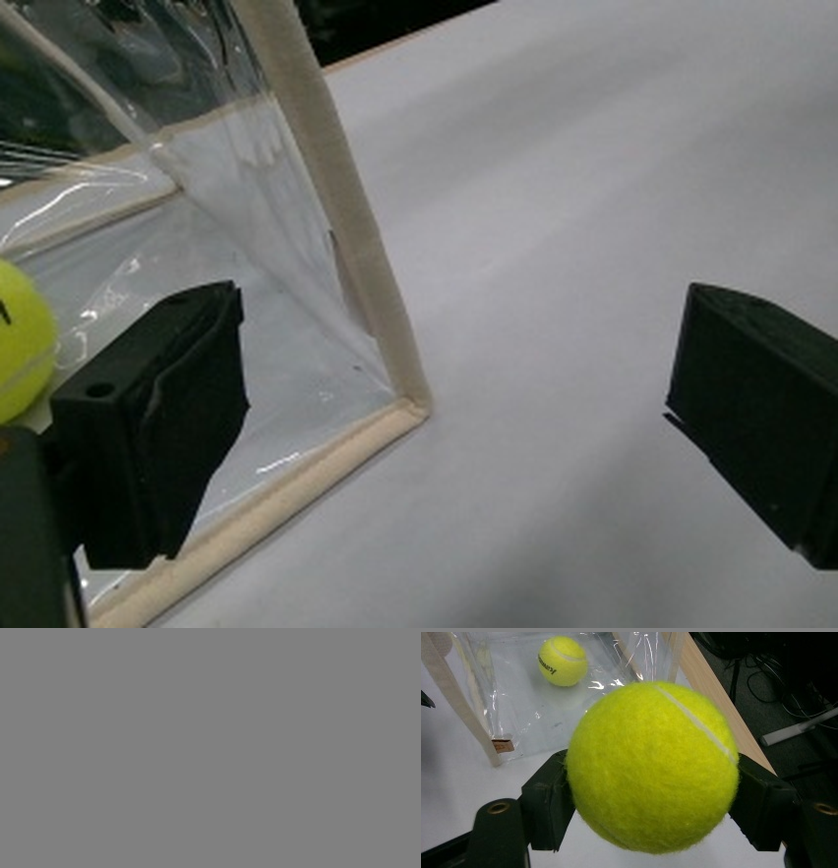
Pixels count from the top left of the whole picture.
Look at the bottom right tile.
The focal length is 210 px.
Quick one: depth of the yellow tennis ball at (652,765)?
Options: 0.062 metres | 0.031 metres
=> 0.062 metres
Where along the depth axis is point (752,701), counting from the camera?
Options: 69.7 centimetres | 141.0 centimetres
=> 141.0 centimetres
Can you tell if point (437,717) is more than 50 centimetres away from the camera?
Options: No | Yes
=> No
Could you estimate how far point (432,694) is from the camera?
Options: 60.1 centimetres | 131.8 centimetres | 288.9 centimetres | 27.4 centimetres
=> 27.4 centimetres
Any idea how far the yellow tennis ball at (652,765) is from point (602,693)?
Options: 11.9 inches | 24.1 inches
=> 11.9 inches
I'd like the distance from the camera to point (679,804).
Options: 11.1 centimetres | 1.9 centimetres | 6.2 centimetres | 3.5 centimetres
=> 6.2 centimetres
